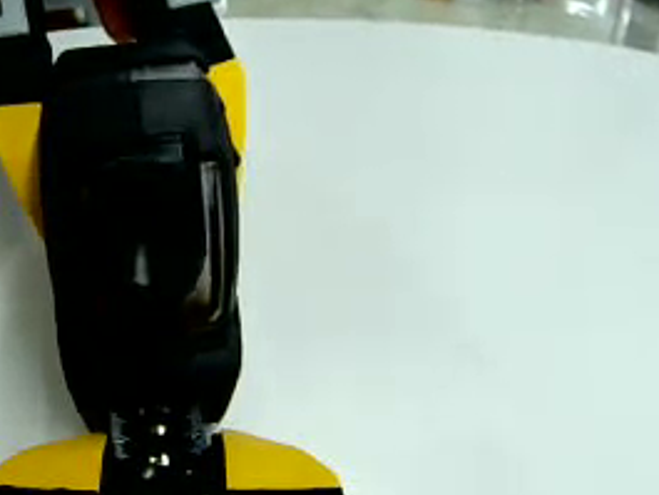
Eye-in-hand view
what depth is the point at (247, 242) at
1. 8.7 inches 2. 18.2 inches
1
Need the closer of the end hook seen at (152, 448) and the point at (491, 409) to the camera.
1. the point at (491, 409) 2. the end hook seen at (152, 448)
2
Taking depth into account, what's the distance between the point at (508, 314) and the end hook seen at (152, 448)?
1. 0.6 inches 2. 5.8 inches 3. 2.7 inches 4. 1.2 inches
2
How far do you reckon the point at (247, 242) is from the point at (322, 339)?
1. 2.3 inches 2. 1.3 inches
1
Between the point at (419, 339) and the point at (80, 471), what's the distance?
1. 5.2 inches 2. 3.3 inches
1
farther from camera: the point at (419, 339) or the point at (543, 133)?
1. the point at (419, 339) 2. the point at (543, 133)
2
How far apart are the point at (491, 409) and the point at (543, 133) in real space, point to point?
1. 16.8 inches 2. 9.8 inches
2
